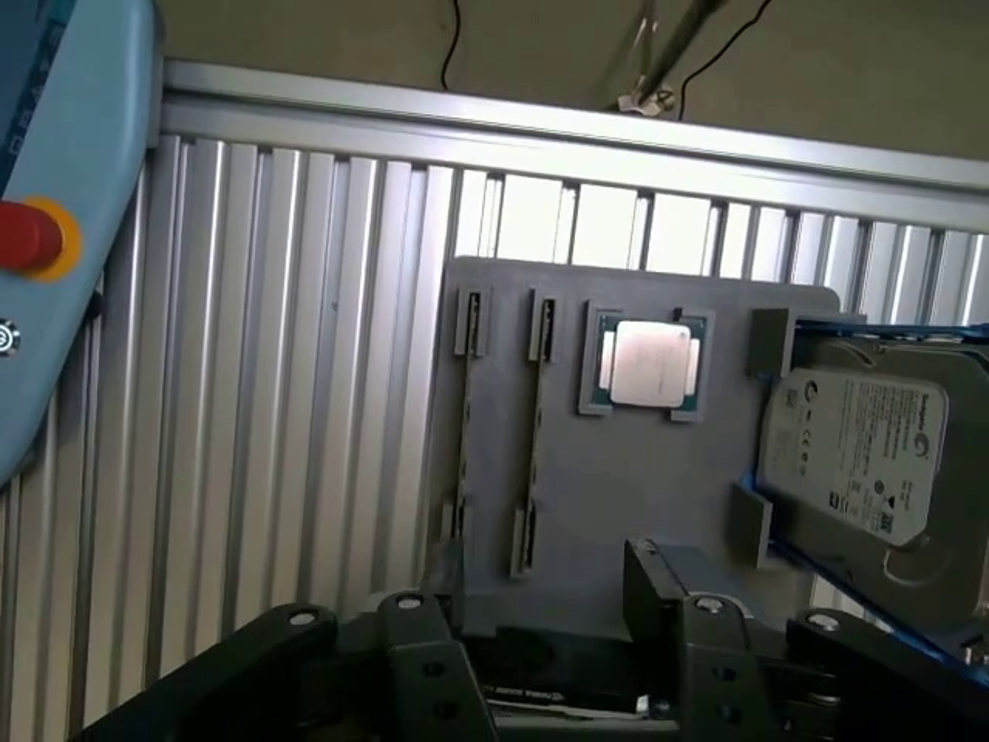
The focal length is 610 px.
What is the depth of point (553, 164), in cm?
31.7
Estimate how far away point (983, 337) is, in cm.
19.0
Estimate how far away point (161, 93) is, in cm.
28.7
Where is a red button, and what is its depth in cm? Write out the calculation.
Position in the image: (28, 232)
Edge pixels: (30, 207), (30, 269)
Apparent size = 269 - 207 = 62 px
True size ~ 2.6 cm
Distance from the camera = focal length * true size / apparent size = 610 * 2.6 / 62 = 25.6 cm
